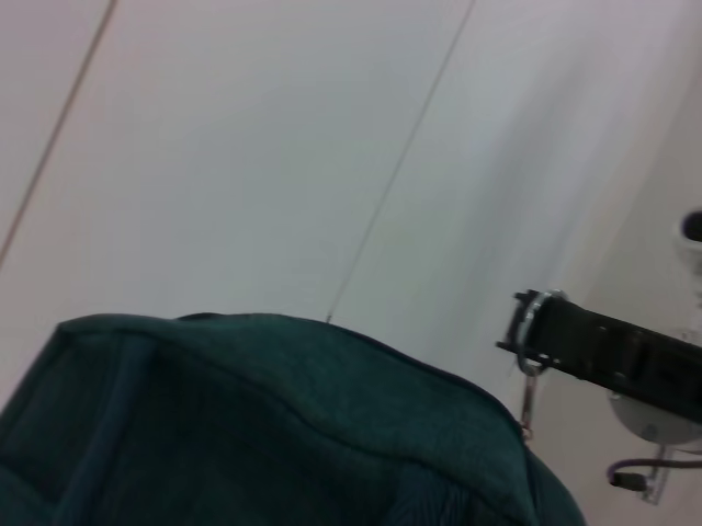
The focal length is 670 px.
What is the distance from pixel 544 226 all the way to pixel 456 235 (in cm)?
32.8

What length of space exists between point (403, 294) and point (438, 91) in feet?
0.818

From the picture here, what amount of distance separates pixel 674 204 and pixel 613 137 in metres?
0.450

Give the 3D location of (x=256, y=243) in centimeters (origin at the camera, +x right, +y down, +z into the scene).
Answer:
(-7.5, -1.8, 56.9)

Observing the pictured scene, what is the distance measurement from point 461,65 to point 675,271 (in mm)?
1092

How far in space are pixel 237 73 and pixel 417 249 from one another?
379 millimetres

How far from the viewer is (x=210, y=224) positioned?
518mm

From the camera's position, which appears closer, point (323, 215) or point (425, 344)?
point (323, 215)

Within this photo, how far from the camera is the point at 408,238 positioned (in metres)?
0.776

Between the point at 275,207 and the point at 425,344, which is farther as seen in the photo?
the point at 425,344

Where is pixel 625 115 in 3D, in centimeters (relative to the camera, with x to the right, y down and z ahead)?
(52.6, -28.0, 126.3)

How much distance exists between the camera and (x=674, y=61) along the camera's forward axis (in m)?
1.378

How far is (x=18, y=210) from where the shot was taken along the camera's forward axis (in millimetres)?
395

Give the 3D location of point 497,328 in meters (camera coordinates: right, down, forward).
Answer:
(0.262, 0.109, 1.149)

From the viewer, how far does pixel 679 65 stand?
4.687ft

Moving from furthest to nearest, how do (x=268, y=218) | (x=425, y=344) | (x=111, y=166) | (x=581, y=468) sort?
(x=581, y=468)
(x=425, y=344)
(x=268, y=218)
(x=111, y=166)

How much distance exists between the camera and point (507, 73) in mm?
814

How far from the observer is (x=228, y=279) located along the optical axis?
1.839 ft

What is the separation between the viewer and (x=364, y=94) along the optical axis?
0.610 meters

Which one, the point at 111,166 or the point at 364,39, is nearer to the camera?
the point at 111,166

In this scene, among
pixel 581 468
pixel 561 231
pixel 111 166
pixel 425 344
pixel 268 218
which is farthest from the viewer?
pixel 581 468

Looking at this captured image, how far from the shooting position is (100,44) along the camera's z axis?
39.7 centimetres

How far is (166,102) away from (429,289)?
1.666 ft
